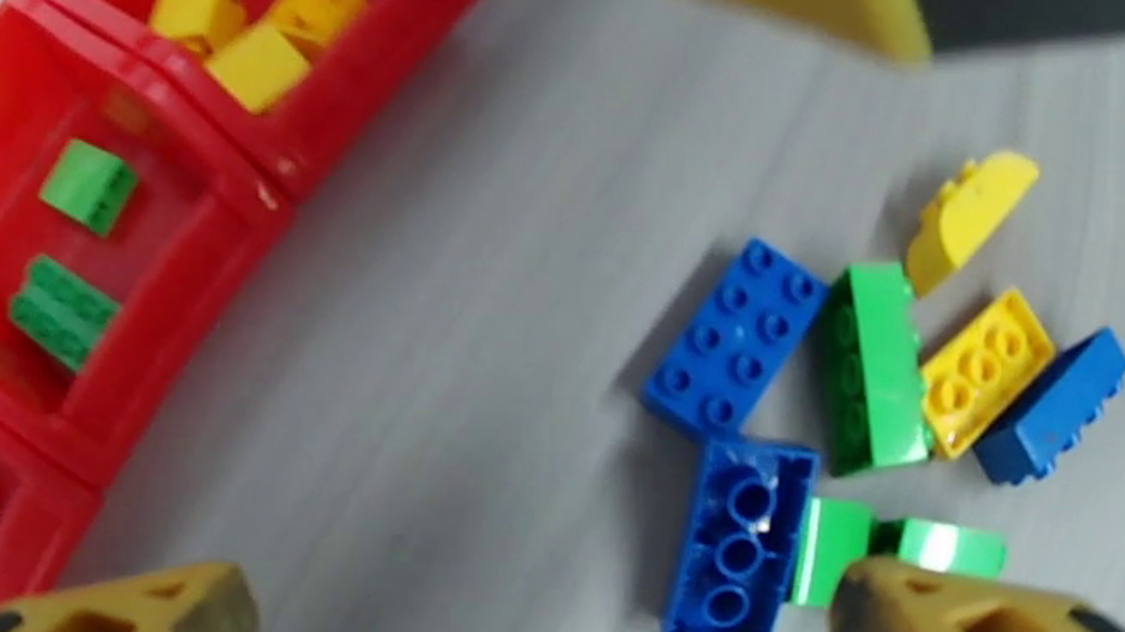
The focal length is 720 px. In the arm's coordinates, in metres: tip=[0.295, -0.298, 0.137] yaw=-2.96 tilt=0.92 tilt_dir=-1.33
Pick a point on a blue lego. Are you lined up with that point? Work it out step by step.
Blue lego: pixel (1041, 426)
Where the gripper would land, going straight down: (564, 597)
Offset right in the picture: about 0.159 m
Offset up in the picture: about 0.036 m
Picture right, in the arm's axes = (cos(yaw), sin(yaw)) = (cos(-2.96), sin(-2.96)) = (-0.984, -0.181)
Picture up, in the arm's axes = (-sin(yaw), cos(yaw)) = (0.181, -0.984)
Move = offset right * picture right + offset up * picture up = 0.159 * (-0.984, -0.181) + 0.036 * (0.181, -0.984) = (-0.150, -0.064) m
Target = tip + move = (0.295, -0.298) + (-0.150, -0.064) = (0.145, -0.362) m
Length of the move = sqrt((-0.150)^2 + (-0.064)^2) = 0.163 m
Lined up (within 0.02 m)? 0.163 >= 0.02, so no
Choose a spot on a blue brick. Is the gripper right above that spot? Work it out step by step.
Blue brick: pixel (754, 488)
Where the gripper would land, going straight down: (564, 597)
Offset right in the picture: about 0.055 m
Offset up in the picture: about 0.030 m
Picture right, in the arm's axes = (cos(yaw), sin(yaw)) = (cos(-2.96), sin(-2.96)) = (-0.984, -0.181)
Picture up, in the arm's axes = (-sin(yaw), cos(yaw)) = (0.181, -0.984)
Move = offset right * picture right + offset up * picture up = 0.055 * (-0.984, -0.181) + 0.030 * (0.181, -0.984) = (-0.049, -0.039) m
Target = tip + move = (0.295, -0.298) + (-0.049, -0.039) = (0.246, -0.337) m
Length of the move = sqrt((-0.049)^2 + (-0.039)^2) = 0.063 m
Lined up (within 0.02 m)? 0.063 >= 0.02, so no
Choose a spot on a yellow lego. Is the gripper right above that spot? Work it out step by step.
Yellow lego: pixel (969, 208)
Where the gripper would land, going straight down: (564, 597)
Offset right in the picture: about 0.145 m
Offset up in the picture: about 0.114 m
Picture right, in the arm's axes = (cos(yaw), sin(yaw)) = (cos(-2.96), sin(-2.96)) = (-0.984, -0.181)
Picture up, in the arm's axes = (-sin(yaw), cos(yaw)) = (0.181, -0.984)
Move = offset right * picture right + offset up * picture up = 0.145 * (-0.984, -0.181) + 0.114 * (0.181, -0.984) = (-0.122, -0.138) m
Target = tip + move = (0.295, -0.298) + (-0.122, -0.138) = (0.173, -0.436) m
Length of the move = sqrt((-0.122)^2 + (-0.138)^2) = 0.184 m
Lined up (within 0.02 m)? 0.184 >= 0.02, so no
